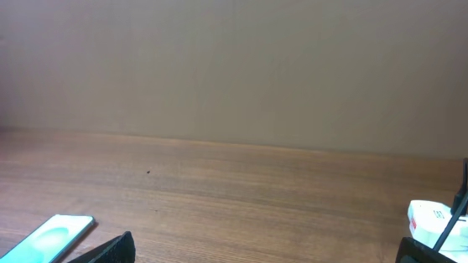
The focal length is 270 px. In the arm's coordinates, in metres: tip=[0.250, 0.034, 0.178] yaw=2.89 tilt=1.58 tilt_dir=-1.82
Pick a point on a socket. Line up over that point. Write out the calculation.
Socket: pixel (440, 222)
Where the gripper would land: below the picture
Offset right in the picture ~ 0.194 m
Offset up in the picture ~ 0.174 m
Picture right, in the arm's axes = (cos(yaw), sin(yaw)) = (cos(2.89), sin(2.89)) = (-0.969, 0.249)
Picture up, in the arm's axes = (-sin(yaw), cos(yaw)) = (-0.249, -0.969)
Move = offset right * picture right + offset up * picture up = 0.194 * (-0.969, 0.249) + 0.174 * (-0.249, -0.969) = (-0.231, -0.120) m
Target = tip + move = (0.250, 0.034) + (-0.231, -0.120) = (0.019, -0.086) m
Distance to move = sqrt((-0.231)**2 + (-0.120)**2) = 0.260 m
Lined up already (within 0.02 m)? 0.260 >= 0.02, so no
